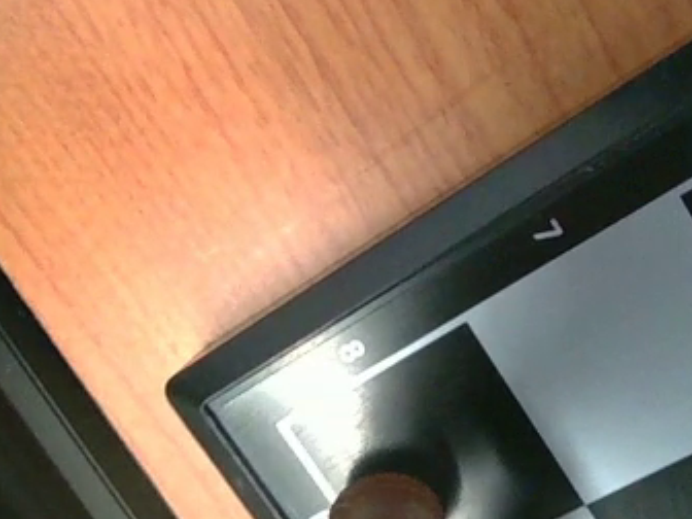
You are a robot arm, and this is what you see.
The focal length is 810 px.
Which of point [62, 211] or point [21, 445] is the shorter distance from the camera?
Point [62, 211]
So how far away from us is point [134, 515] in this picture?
17.9 centimetres
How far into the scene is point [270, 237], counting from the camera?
13.2 centimetres
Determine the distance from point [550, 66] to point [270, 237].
5.0 centimetres
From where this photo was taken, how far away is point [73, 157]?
13.7 centimetres
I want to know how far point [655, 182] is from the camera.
10.0 centimetres
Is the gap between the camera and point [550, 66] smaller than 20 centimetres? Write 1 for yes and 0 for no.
1
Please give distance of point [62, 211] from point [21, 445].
6.8 centimetres
